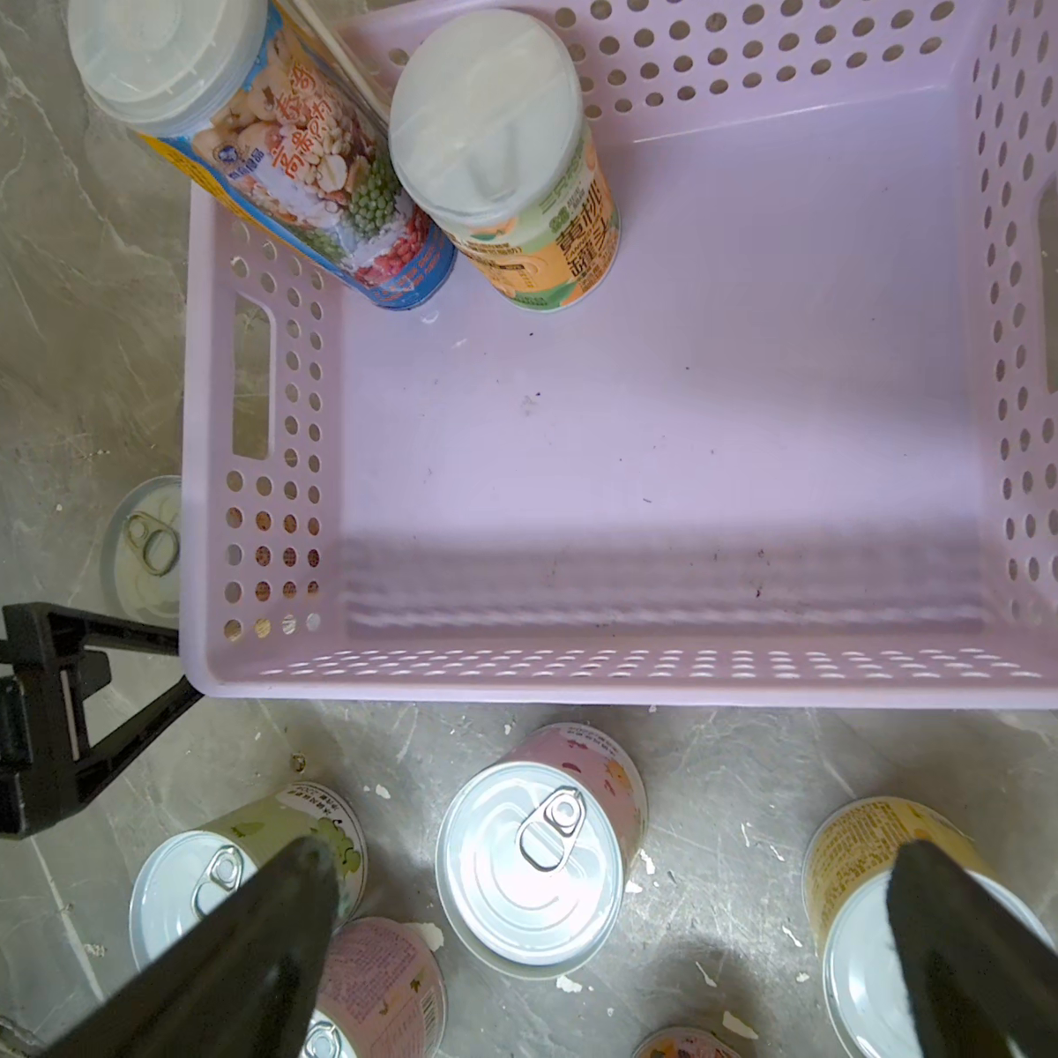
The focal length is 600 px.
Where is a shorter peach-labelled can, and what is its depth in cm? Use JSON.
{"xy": [505, 155], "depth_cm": 22.0}
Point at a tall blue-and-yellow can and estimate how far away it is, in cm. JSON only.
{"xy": [285, 155], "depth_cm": 21.5}
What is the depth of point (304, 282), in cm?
30.5
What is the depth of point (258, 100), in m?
0.197
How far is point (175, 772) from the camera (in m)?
0.331
